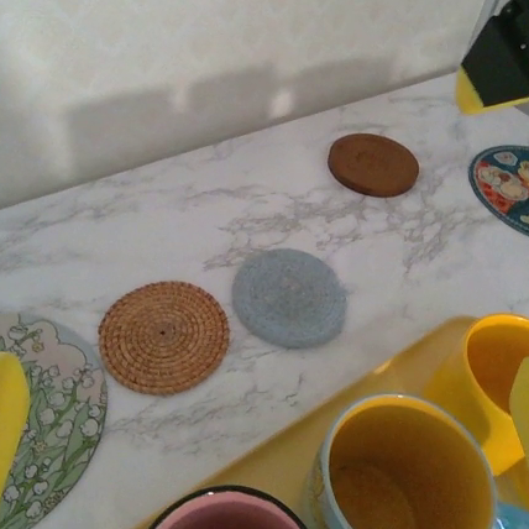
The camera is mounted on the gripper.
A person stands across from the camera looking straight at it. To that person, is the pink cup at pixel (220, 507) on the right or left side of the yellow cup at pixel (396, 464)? Right.
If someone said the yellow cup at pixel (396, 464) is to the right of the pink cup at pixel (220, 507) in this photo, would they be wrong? No.
